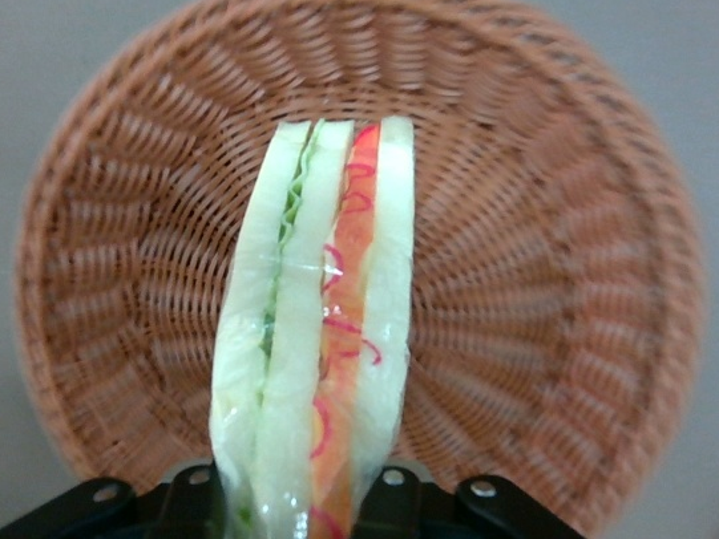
- distance from camera to the basket at <552, 276> (millimetres): 254
- measured depth of pixel <149, 133> (millimetres): 223
- sensor-to-pixel <388, 226> distance (millimetres): 146
- farther target (the sandwich at <314, 369>, pixel <419, 359>): pixel <419, 359>
- the sandwich at <314, 369> → the basket at <552, 276> length (millimetres): 165
